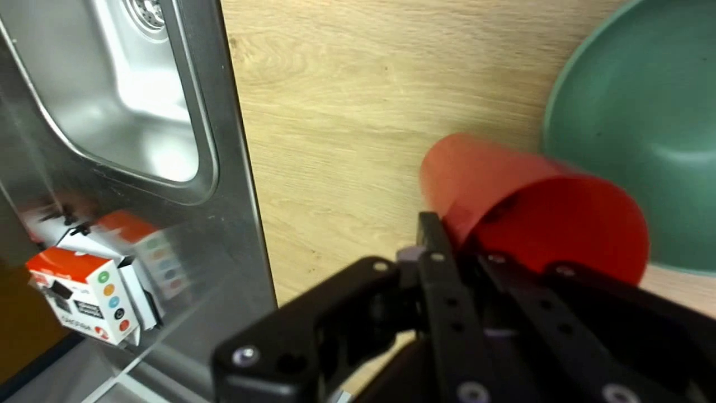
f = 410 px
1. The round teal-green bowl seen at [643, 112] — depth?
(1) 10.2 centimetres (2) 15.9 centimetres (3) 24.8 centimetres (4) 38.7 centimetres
3
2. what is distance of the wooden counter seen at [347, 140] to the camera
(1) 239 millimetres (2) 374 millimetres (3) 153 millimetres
2
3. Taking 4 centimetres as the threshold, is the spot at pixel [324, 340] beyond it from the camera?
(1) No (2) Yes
2
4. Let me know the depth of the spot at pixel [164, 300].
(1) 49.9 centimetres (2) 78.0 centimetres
2
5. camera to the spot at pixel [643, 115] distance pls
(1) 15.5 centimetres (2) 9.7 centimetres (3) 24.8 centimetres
3
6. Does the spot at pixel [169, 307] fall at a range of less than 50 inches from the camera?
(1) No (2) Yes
2
